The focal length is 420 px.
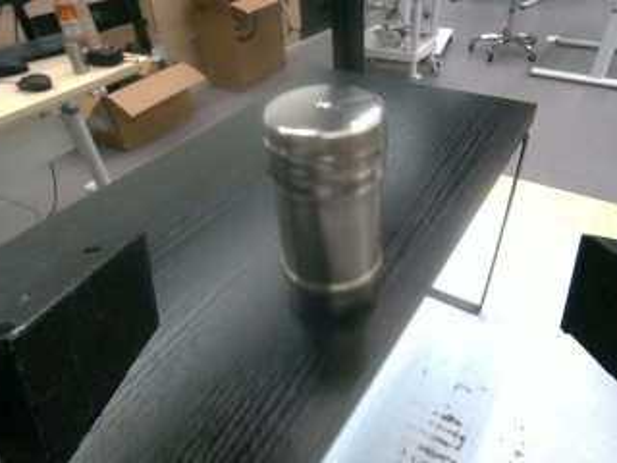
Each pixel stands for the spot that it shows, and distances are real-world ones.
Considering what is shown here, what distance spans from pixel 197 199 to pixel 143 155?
6.748 ft

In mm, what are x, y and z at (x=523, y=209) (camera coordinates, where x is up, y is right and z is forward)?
(31, 297, 571)

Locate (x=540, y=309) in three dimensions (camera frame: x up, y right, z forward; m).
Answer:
(-0.081, 0.240, 0.426)

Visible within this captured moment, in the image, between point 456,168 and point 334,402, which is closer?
point 334,402

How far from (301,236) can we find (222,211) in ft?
0.314

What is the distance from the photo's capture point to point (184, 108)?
2380mm

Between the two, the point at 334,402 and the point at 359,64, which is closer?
the point at 334,402

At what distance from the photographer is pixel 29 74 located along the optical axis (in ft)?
3.783

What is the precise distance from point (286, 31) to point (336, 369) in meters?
3.385

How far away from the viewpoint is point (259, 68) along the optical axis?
8.970ft

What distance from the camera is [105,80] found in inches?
46.69

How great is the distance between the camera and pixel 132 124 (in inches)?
83.42

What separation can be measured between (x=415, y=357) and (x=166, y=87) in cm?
208.4

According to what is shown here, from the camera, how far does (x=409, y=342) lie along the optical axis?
409 millimetres

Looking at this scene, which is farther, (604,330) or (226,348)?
(226,348)

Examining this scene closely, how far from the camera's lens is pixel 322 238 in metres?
0.143

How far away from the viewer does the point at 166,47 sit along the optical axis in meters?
2.508
